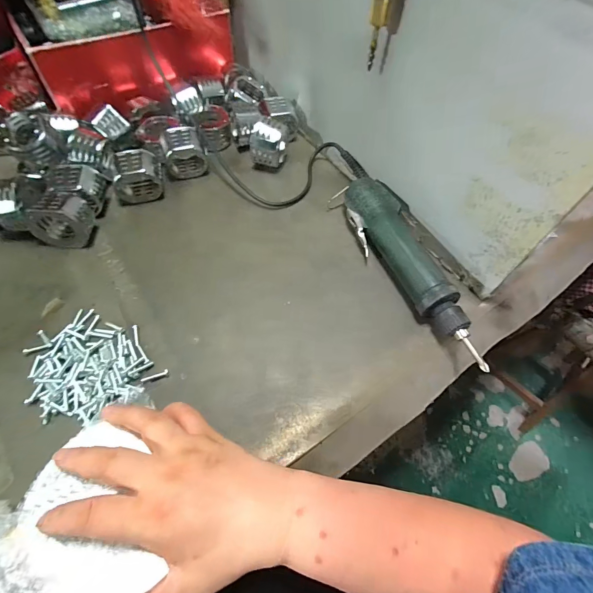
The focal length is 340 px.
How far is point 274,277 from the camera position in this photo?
38.0cm

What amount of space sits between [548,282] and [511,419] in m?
0.90

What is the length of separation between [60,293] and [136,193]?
6.32 inches

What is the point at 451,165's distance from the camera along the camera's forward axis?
0.33 m

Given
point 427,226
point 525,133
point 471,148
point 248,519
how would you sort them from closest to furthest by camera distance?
point 248,519 → point 525,133 → point 471,148 → point 427,226

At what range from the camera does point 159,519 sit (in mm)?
199

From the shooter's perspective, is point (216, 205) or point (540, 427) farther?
point (540, 427)

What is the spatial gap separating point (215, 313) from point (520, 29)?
1.088 ft

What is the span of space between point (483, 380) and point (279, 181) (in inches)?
41.32

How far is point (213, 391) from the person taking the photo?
30.4 centimetres

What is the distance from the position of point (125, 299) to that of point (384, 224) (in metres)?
0.29

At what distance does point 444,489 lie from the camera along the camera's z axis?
3.214 feet

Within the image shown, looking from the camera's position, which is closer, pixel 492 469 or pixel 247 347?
pixel 247 347

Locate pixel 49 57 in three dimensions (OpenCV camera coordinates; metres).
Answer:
(-0.309, -0.300, 0.431)

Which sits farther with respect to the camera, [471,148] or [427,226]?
[427,226]

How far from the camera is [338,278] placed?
381mm

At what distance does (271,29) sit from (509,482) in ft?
4.12

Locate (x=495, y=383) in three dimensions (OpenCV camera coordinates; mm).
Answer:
(671, 295, 1159)

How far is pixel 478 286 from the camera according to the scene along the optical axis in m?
0.38

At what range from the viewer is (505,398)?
3.756 feet

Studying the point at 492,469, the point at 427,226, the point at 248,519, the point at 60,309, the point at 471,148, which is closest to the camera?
the point at 248,519

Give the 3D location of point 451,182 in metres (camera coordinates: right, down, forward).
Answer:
(0.153, -0.113, 0.338)

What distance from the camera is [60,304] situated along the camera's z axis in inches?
13.56
